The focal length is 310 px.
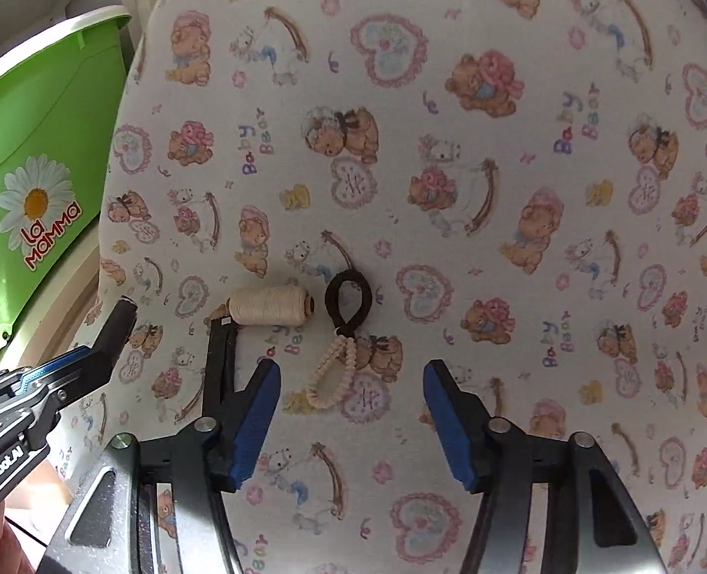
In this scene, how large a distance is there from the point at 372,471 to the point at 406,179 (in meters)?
0.142

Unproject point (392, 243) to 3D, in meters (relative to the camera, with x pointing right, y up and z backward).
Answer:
(0.021, 0.024, -0.165)

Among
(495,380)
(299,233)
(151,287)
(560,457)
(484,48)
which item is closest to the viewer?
(560,457)

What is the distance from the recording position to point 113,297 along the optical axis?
0.732 feet

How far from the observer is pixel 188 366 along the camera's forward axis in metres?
0.172

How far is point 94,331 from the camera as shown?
0.651 ft

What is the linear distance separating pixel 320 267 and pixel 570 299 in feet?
0.516

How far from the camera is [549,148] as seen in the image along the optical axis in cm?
10.8

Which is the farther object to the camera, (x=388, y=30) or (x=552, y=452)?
(x=388, y=30)

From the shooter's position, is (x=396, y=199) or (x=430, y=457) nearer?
(x=430, y=457)

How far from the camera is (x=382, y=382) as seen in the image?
155mm

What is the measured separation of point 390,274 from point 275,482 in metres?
0.130

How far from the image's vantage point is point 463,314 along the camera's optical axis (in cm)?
17.1

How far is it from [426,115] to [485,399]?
5.58 inches

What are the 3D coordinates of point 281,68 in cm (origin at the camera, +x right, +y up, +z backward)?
(-3.5, 10.8, -11.9)

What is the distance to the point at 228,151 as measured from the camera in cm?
15.6

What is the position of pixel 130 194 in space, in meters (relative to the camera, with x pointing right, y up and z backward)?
(-0.157, 0.065, -0.165)

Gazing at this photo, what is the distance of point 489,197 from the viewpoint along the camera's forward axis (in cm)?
13.3

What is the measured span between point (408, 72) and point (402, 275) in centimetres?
11.0

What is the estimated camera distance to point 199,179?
17.0 centimetres

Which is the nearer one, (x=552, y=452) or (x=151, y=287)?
(x=552, y=452)

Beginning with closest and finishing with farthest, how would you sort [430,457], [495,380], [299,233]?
[430,457]
[495,380]
[299,233]

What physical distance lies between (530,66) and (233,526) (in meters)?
0.252
